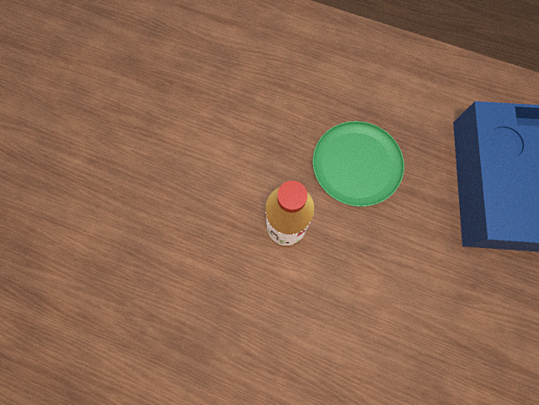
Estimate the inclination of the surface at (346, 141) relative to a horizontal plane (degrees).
0
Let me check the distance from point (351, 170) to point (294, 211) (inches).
8.4
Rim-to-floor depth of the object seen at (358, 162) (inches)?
0.4
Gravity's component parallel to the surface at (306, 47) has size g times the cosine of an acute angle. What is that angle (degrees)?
90
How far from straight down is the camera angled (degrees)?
15
